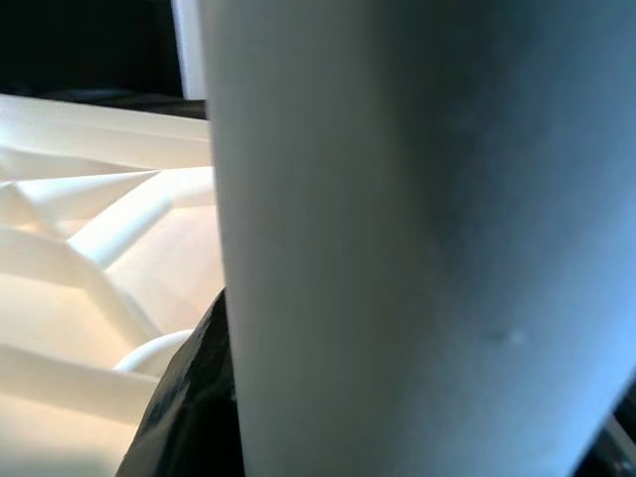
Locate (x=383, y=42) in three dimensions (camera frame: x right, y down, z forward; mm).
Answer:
(8, -22, 47)

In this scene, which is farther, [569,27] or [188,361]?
[188,361]

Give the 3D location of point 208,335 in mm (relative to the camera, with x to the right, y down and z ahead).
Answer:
(-19, 18, 69)

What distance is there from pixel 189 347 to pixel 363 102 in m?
0.050

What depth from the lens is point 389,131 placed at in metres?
0.049

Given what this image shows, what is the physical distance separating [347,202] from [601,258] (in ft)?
0.115

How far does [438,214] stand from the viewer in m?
0.051

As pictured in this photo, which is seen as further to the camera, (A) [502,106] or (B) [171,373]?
(B) [171,373]

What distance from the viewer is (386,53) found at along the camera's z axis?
4.7cm

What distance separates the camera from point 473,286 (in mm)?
53

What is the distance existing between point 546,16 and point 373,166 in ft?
0.081

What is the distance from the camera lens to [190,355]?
67 millimetres

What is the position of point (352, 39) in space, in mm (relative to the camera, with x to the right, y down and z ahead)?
(4, -23, 48)

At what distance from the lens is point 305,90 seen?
0.170 ft

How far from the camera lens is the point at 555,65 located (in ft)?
0.150

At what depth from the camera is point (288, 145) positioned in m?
0.053

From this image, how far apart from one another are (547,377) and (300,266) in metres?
0.040

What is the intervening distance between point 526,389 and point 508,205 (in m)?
0.029

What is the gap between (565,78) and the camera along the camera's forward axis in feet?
0.152
